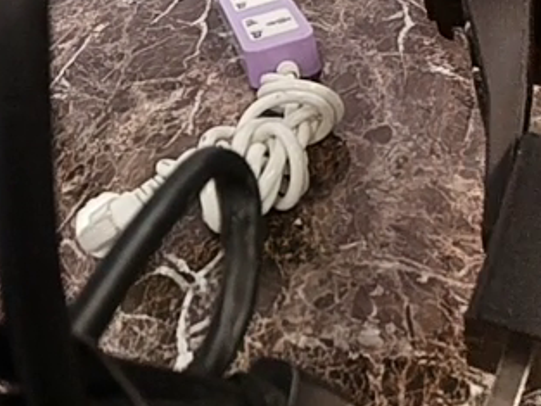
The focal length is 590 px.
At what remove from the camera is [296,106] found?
329 mm

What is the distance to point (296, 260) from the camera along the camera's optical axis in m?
0.289

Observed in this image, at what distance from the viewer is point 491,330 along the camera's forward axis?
11.1 cm

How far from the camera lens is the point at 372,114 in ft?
1.170

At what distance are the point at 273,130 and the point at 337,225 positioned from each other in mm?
57

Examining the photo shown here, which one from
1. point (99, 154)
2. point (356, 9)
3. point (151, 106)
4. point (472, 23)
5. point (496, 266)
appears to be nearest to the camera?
point (496, 266)

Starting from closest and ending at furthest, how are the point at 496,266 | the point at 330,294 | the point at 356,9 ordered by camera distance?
the point at 496,266 → the point at 330,294 → the point at 356,9

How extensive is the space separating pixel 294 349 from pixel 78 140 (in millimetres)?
230

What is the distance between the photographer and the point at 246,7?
42.4 centimetres

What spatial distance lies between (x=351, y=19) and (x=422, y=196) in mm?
195

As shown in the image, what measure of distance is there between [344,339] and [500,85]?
0.149 metres

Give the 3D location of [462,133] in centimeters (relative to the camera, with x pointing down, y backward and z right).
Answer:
(-4.1, -33.2, 11.1)

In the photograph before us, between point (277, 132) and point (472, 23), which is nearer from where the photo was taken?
point (472, 23)

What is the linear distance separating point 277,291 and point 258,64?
0.172 meters

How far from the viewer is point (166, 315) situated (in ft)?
0.916

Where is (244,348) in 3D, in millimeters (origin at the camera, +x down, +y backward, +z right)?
(64, -258, -11)

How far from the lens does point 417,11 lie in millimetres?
437

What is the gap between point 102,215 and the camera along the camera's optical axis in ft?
0.936

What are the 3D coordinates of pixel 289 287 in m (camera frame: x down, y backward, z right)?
(0.040, -0.278, 0.009)

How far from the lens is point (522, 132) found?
0.438 ft

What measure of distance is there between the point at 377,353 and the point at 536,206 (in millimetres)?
143

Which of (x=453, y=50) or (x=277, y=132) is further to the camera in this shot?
(x=453, y=50)

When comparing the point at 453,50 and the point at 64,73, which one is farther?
the point at 64,73
